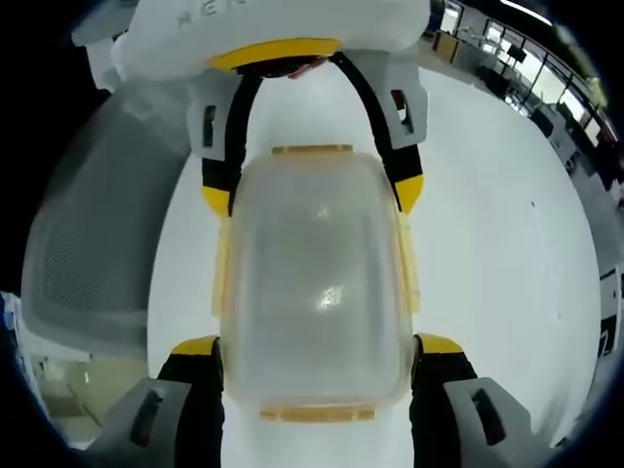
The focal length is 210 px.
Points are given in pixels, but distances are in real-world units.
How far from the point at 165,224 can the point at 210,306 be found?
12.7cm

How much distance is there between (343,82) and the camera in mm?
323

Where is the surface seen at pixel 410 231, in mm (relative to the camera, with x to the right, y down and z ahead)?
(100, -10, 200)

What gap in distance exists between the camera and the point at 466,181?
227mm

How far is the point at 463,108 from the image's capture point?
31.3 centimetres

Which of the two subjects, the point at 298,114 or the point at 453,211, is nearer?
the point at 453,211

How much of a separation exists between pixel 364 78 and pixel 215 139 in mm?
81

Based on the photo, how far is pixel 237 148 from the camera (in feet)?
0.347

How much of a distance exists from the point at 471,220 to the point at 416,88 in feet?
0.668

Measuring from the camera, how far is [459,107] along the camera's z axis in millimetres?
313

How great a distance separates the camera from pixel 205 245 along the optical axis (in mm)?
202

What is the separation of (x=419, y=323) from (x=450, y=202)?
0.151 m

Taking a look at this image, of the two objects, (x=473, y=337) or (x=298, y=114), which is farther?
(x=298, y=114)

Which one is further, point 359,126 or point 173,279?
point 359,126

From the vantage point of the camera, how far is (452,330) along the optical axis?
16.0cm

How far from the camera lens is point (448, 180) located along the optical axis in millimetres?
226

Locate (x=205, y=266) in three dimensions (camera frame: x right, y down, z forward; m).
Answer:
(-0.115, 0.026, 0.194)
